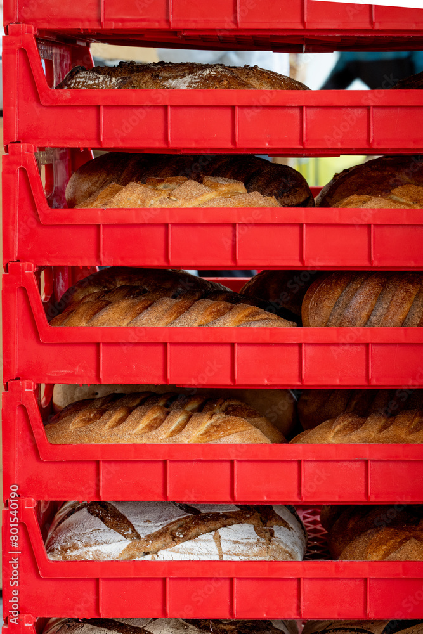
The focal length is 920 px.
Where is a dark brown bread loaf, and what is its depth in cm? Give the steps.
Pixel: (175, 532)
Opposite edges: (49, 530), (304, 534)
Span in the image = sqrt((304 - 49)^2 + (534 - 530)^2) = 255 px
Physical span: about 32.0 cm
Distance from the camera = focal length * physical span / span in the image = 920 * 32.0 / 255 = 115.5 cm
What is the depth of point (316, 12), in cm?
104.8
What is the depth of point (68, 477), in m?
1.076
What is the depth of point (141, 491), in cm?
107.1
